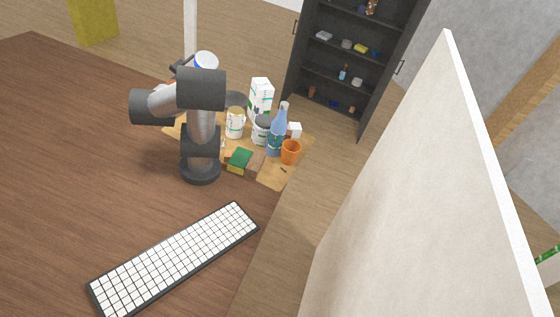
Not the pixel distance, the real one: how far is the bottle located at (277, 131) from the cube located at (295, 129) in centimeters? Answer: 18.6
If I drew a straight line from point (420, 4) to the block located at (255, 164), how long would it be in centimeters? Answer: 188.2
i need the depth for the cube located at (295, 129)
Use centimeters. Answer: 121.0
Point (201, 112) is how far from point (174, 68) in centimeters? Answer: 30.1
